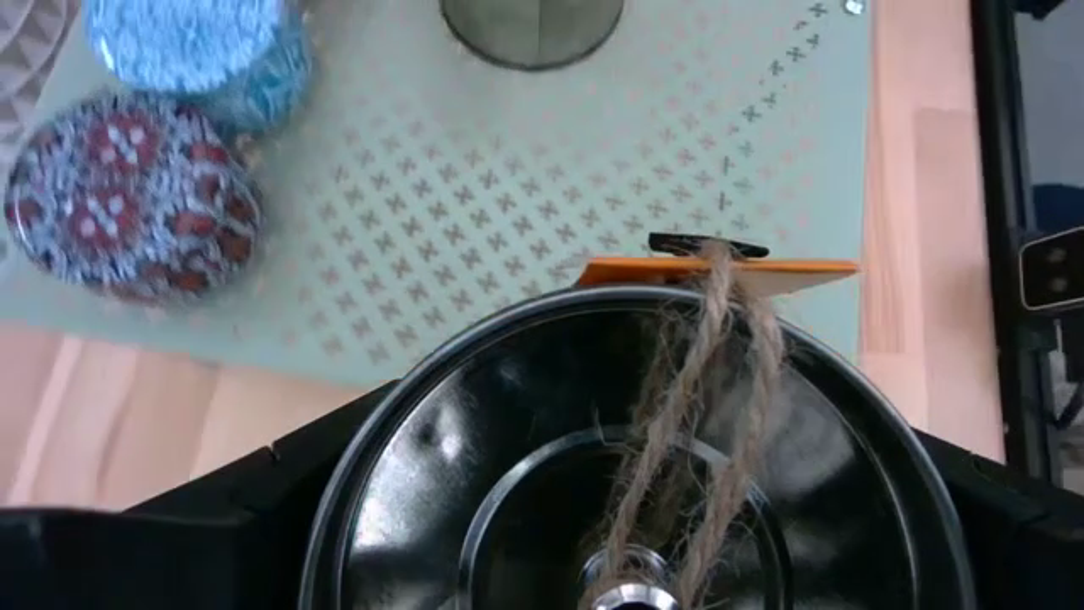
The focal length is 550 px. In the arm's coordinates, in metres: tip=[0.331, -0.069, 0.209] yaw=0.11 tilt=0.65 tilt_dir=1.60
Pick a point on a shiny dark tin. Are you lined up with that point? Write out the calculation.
Shiny dark tin: at (619, 475)
Spot straight below the gripper: (597, 405)
Offset right in the image ≈ -0.002 m
Offset up in the image ≈ -0.014 m
Image right, in the arm's axes = (cos(yaw), sin(yaw)) = (cos(0.11), sin(0.11)) = (0.994, 0.110)
Image up, in the arm's axes = (-sin(yaw), cos(yaw)) = (-0.110, 0.994)
Move = offset right × image right + offset up × image up = -0.002 × (0.994, 0.110) + (-0.014) × (-0.110, 0.994) = (0.000, -0.014) m
New position = tip + move = (0.331, -0.069) + (0.000, -0.014) = (0.331, -0.083) m
Distance to move = √(0.000² + (-0.014)²) = 0.014 m
Lined up (within 0.02 m)? 0.014 < 0.02, so yes
